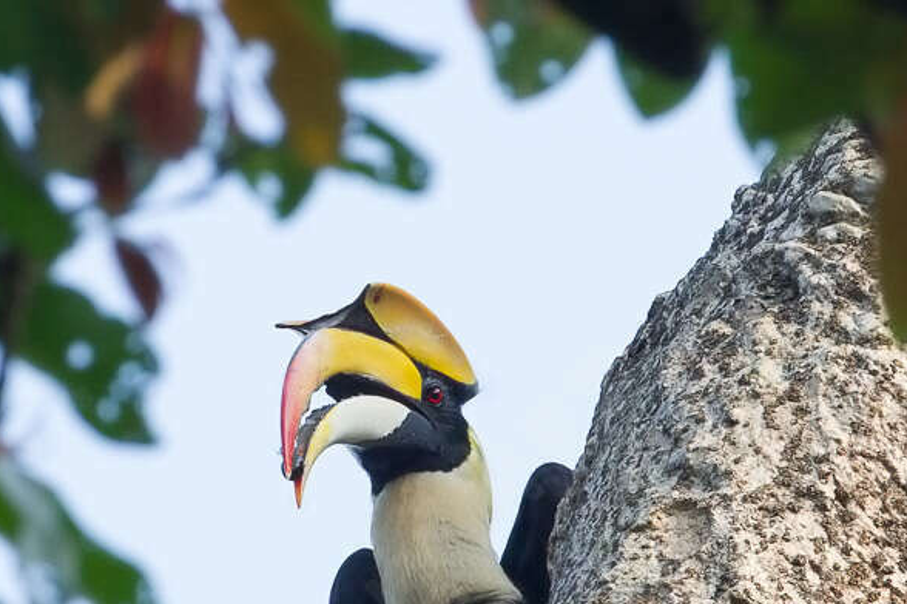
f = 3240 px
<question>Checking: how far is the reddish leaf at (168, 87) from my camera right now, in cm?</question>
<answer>163.2 centimetres</answer>
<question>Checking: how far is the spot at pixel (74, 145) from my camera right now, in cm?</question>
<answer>166.0 centimetres</answer>
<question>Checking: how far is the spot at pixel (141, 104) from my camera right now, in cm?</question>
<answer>163.9 centimetres</answer>
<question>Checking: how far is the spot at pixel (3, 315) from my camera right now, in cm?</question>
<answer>168.7 centimetres</answer>
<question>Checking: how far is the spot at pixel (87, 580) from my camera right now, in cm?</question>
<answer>171.2 centimetres</answer>
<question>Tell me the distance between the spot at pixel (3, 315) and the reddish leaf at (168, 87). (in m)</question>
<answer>0.152 metres</answer>
